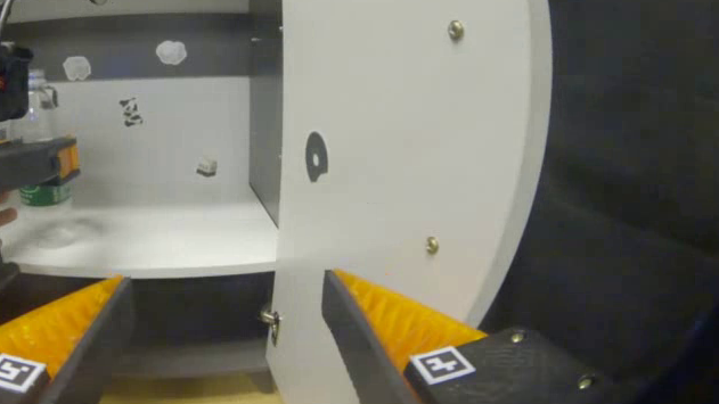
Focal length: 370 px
(1) Find the distance between the surface at <258, 114> and the camera.
Options: 21.1 in | 35.3 in
Solution: 21.1 in
(2) Tell me which of the surface at <95, 100> and the surface at <492, 262> sits nearer to the lens.
Options: the surface at <492, 262> | the surface at <95, 100>
Solution: the surface at <492, 262>
(3) Check whether the distance from the camera to the surface at <89, 239> exceeds 6 in.
Options: No | Yes
Solution: Yes
(4) Which has the lower depth value, the surface at <463, 217> or the surface at <289, 280>?
Options: the surface at <463, 217> | the surface at <289, 280>
Solution: the surface at <463, 217>
(5) Tell me the distance from the viewpoint to the surface at <380, 8>.
Options: 1.5 in | 3.2 in | 15.0 in | 6.9 in
Solution: 6.9 in
(6) Can you measure the surface at <463, 217> to the surface at <89, 239>?
Options: 30.1 in | 54.1 in | 16.8 in
Solution: 16.8 in
(7) Judging from the image, how far is the surface at <289, 280> from the surface at <258, 114>?
Options: 66.2 in | 21.5 in | 37.7 in | 12.2 in
Solution: 12.2 in
